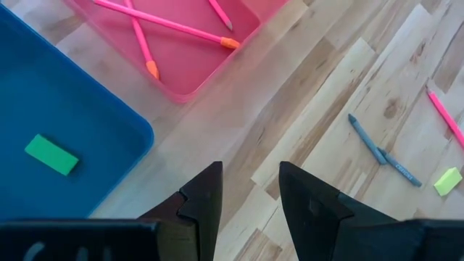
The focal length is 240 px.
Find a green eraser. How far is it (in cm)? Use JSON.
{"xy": [50, 154], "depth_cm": 23.6}
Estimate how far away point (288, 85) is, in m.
0.317
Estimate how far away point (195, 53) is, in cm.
29.2
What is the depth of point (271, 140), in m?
0.301
